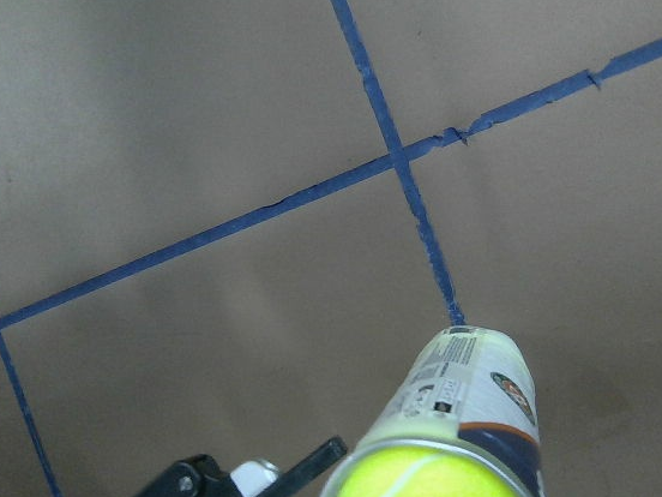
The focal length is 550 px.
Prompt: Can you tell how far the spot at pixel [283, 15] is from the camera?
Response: 387mm

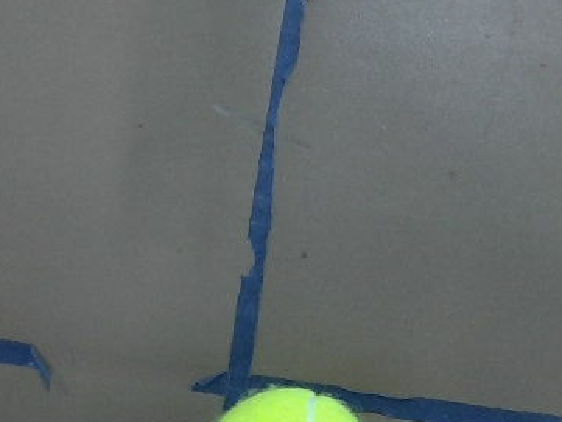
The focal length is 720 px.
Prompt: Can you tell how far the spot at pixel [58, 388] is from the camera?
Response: 321mm

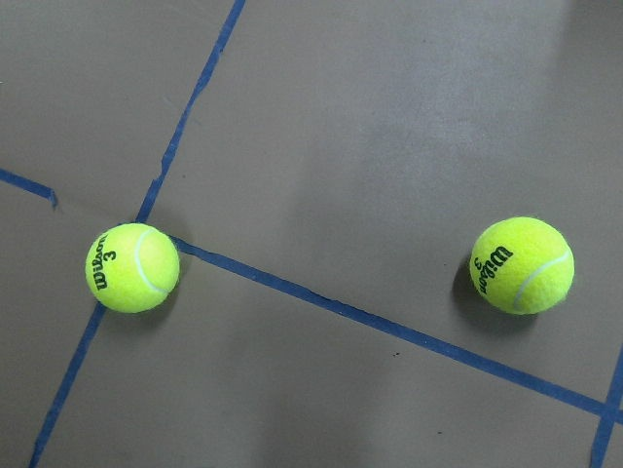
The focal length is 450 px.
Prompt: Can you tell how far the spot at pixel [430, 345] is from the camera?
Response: 351mm

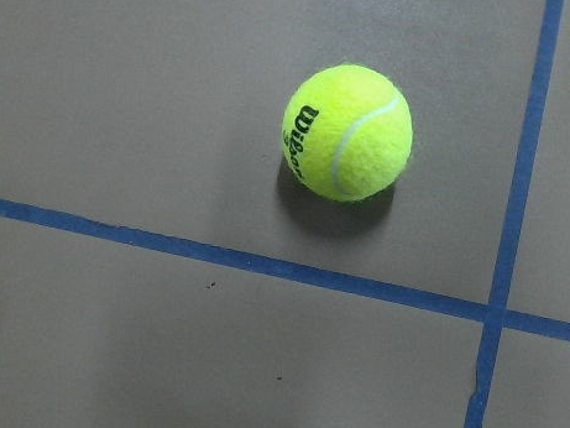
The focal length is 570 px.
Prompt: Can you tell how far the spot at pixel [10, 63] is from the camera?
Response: 351mm

